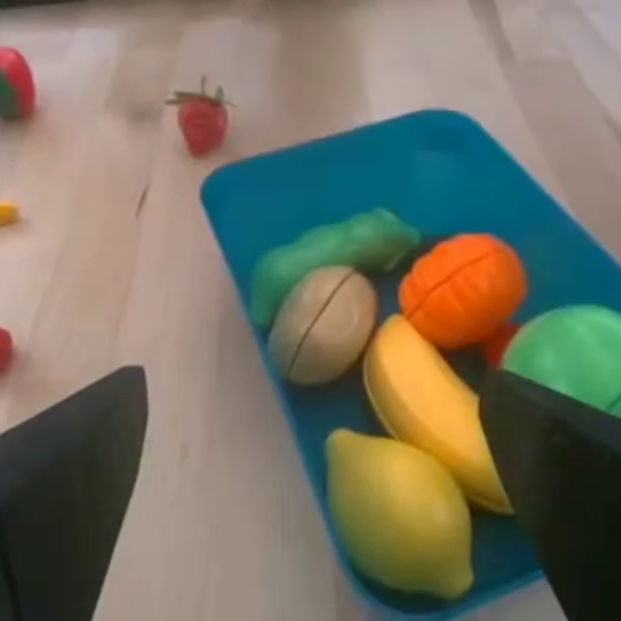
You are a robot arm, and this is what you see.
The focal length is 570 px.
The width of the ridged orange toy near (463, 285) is 5cm.
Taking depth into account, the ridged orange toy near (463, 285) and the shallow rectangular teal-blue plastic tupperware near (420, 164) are 8cm apart.
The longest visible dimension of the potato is 5cm.
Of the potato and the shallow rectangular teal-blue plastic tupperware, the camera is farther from the shallow rectangular teal-blue plastic tupperware.
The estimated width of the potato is 4cm.
